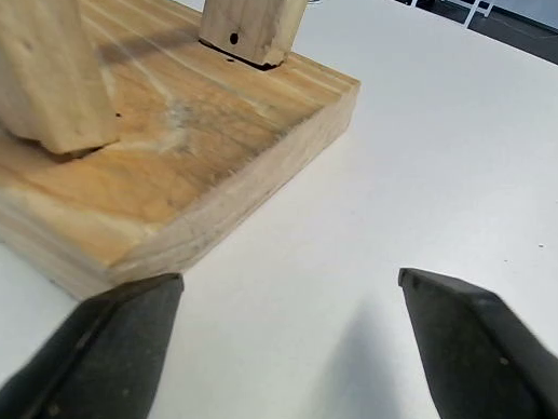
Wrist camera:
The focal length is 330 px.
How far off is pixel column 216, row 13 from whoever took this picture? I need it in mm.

approximately 190 millimetres

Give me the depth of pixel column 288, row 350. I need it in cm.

approximately 10.2 centimetres

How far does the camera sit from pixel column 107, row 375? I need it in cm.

approximately 6.3 centimetres

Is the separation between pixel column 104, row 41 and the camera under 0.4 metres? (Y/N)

Y

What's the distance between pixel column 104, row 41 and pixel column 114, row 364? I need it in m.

approximately 0.177 metres

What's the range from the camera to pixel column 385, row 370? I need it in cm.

approximately 10.0 centimetres

